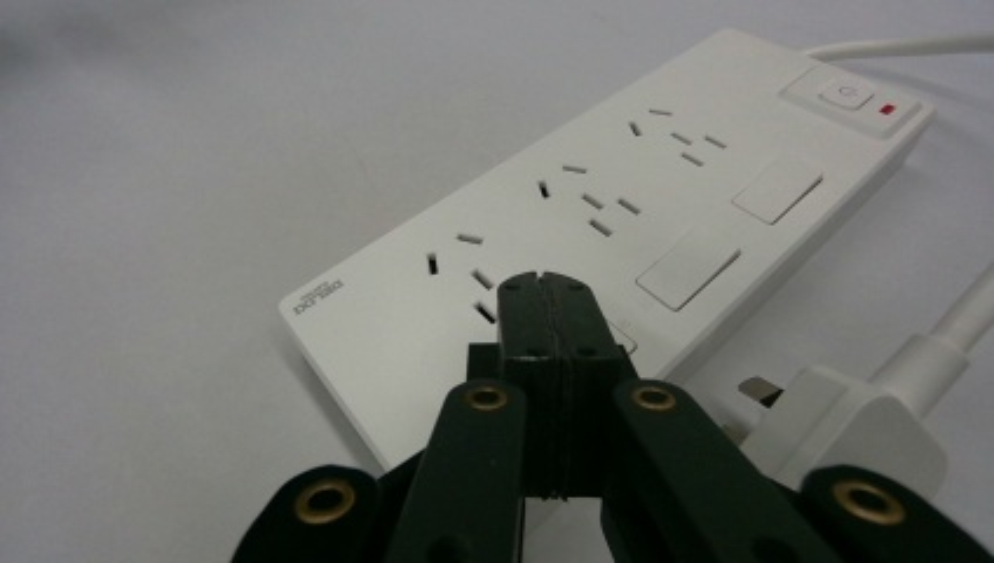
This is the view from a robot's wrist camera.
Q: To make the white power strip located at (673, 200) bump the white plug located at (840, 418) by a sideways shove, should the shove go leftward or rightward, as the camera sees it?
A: rightward
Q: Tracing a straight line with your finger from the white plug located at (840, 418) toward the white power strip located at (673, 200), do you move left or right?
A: left
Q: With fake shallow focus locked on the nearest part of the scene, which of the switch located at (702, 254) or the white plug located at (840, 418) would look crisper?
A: the white plug
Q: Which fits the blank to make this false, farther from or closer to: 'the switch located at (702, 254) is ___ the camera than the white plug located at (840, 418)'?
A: closer to
